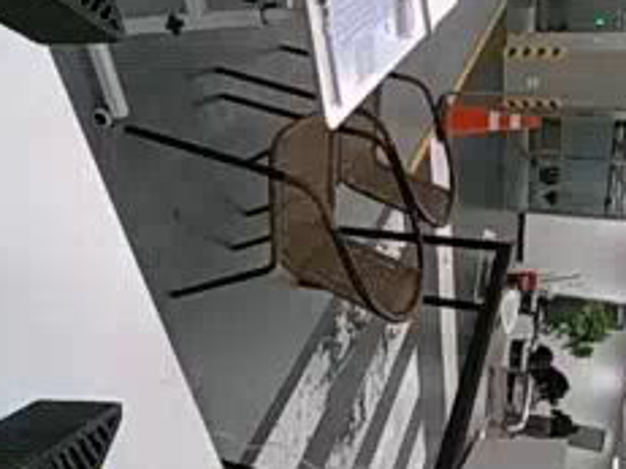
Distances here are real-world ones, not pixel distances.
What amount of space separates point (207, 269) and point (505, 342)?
3.518ft

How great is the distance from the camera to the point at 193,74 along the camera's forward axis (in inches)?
73.91

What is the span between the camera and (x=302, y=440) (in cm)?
292.5

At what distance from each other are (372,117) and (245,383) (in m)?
1.216

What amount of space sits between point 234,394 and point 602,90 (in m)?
7.008

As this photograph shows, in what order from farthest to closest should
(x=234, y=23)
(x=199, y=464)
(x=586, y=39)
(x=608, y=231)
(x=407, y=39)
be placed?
1. (x=608, y=231)
2. (x=586, y=39)
3. (x=407, y=39)
4. (x=234, y=23)
5. (x=199, y=464)

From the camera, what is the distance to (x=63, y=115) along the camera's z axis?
50.8 centimetres

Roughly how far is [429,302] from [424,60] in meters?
2.762

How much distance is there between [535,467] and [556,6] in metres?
9.562

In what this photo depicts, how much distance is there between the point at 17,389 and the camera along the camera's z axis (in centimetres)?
49.5

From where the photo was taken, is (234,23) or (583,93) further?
(583,93)

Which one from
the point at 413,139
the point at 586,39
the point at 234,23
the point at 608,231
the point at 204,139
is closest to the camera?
the point at 234,23

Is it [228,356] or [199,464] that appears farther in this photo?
[228,356]

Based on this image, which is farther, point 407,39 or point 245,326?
point 245,326

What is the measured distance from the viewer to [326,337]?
311.8 centimetres

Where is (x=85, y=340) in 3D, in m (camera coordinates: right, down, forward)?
(-0.210, 0.098, 0.557)

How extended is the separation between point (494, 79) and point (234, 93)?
20.462 ft

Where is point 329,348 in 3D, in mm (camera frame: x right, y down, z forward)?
(92, 609, 3156)

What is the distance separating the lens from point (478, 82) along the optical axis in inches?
262.50

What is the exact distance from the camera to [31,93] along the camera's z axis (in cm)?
47.7

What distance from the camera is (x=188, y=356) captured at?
2020 millimetres

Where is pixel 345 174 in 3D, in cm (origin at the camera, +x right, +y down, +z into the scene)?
(11.9, -21.3, 207.9)

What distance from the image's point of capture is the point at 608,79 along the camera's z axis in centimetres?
733.0
